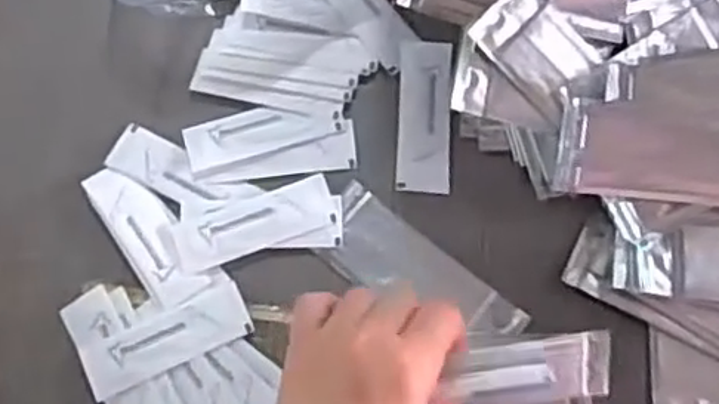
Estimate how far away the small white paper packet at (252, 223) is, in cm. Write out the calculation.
Endpoints: (176, 251), (332, 195)
Physical size ≈ 9.4 cm
Size in pixels = √((332 − 176)² + (251 − 195)²) = 166 px
Focal length ≈ 880 px
Depth = focal length × physical size ÷ size in pixels = 880 × 9.4 ÷ 166 = 49.8 cm
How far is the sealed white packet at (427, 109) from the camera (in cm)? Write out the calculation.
Endpoints: (425, 41), (421, 192)
Physical size ≈ 8.9 cm
Size in pixels = √((425 − 421)² + (192 − 41)²) = 151 px
Depth = focal length × physical size ÷ size in pixels = 880 × 8.9 ÷ 151 = 51.9 cm
